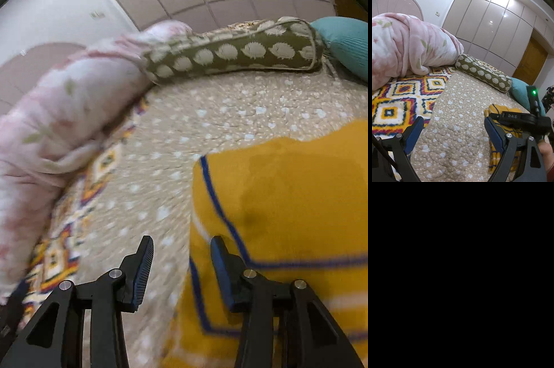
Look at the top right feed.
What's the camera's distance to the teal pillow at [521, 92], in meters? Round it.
It's about 0.47 m away.
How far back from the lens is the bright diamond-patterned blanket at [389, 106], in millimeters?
Roughly 165 mm.
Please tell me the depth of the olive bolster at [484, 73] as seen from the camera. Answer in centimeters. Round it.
Looks like 52 cm.
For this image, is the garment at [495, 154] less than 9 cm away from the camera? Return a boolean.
False
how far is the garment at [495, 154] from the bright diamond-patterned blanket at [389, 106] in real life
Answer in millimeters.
About 309 mm.
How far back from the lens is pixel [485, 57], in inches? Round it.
Somewhere near 75 in.
